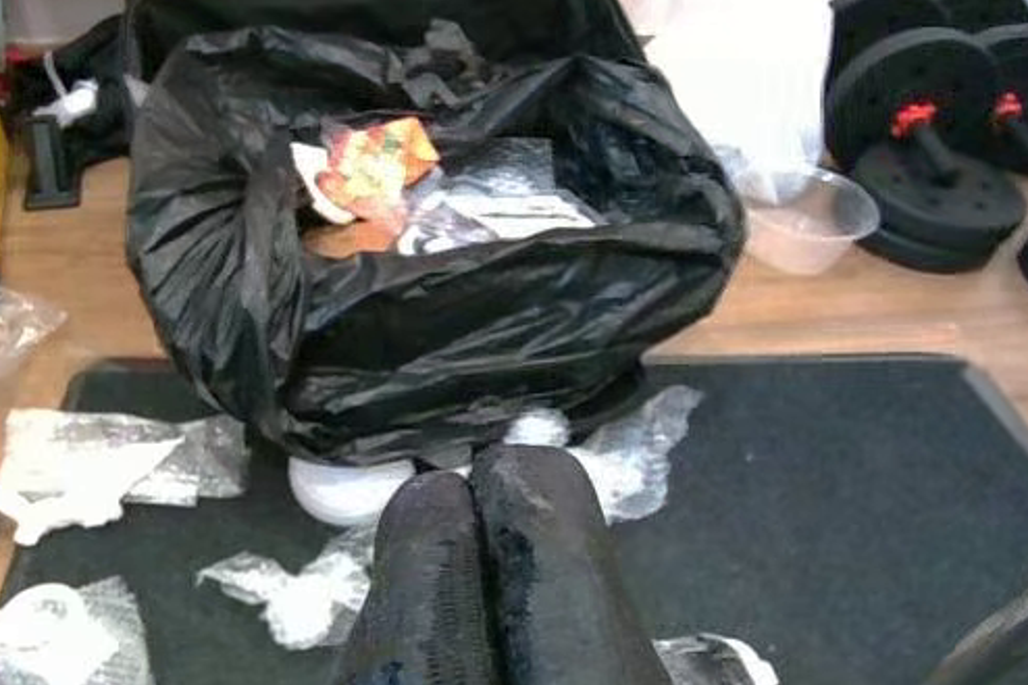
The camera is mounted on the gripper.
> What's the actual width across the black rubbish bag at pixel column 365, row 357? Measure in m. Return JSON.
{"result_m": 0.481}
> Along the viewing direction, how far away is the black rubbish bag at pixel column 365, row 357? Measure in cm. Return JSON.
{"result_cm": 65.0}
